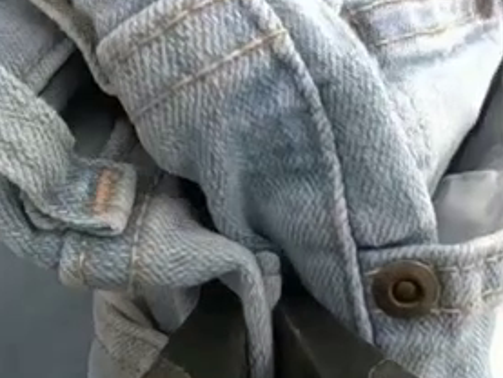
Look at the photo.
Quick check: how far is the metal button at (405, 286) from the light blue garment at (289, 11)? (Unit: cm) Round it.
I get 5 cm.
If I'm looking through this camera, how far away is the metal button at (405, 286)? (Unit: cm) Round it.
10 cm from the camera.
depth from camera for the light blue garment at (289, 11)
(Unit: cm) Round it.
The depth is 9 cm.
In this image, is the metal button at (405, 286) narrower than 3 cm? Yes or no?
Yes.
